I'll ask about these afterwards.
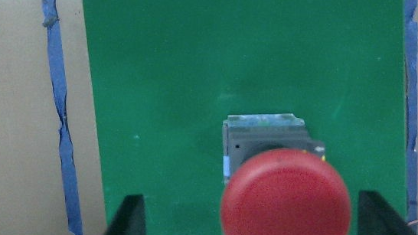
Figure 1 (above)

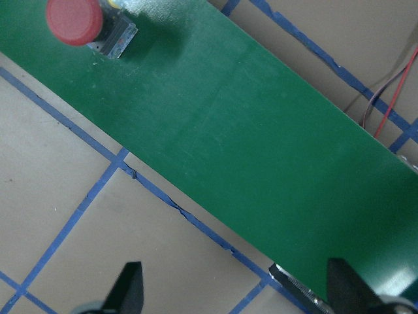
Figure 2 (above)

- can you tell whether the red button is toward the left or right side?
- left
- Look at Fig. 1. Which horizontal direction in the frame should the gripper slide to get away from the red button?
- left
